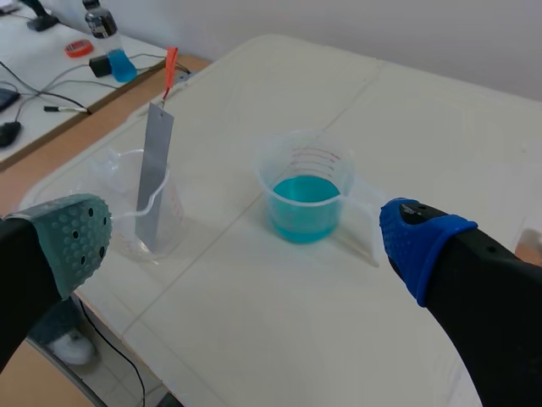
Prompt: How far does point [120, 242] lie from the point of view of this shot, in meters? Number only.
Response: 0.325

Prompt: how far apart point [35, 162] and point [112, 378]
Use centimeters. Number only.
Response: 78.6

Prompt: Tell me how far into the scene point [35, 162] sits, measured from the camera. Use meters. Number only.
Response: 0.807

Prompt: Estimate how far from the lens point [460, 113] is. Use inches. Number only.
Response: 17.9

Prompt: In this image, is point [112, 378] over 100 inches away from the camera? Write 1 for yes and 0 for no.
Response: 0

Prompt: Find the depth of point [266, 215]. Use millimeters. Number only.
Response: 379

